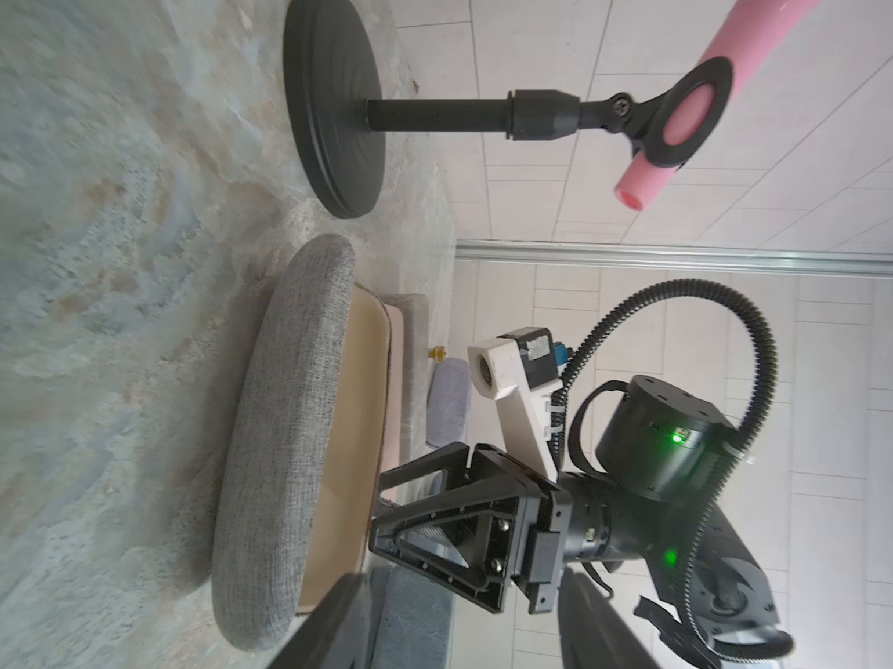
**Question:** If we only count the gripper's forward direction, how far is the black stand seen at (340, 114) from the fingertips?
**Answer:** About 19.2 cm.

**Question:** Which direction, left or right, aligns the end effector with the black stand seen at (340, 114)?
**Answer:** Left, that's it.

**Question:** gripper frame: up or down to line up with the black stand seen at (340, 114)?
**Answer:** It's up.

